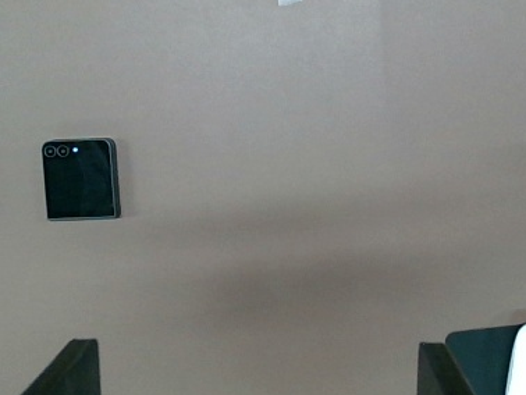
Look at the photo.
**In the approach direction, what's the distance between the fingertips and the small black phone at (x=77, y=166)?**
39 centimeters

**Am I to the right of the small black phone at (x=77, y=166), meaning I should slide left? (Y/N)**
Y

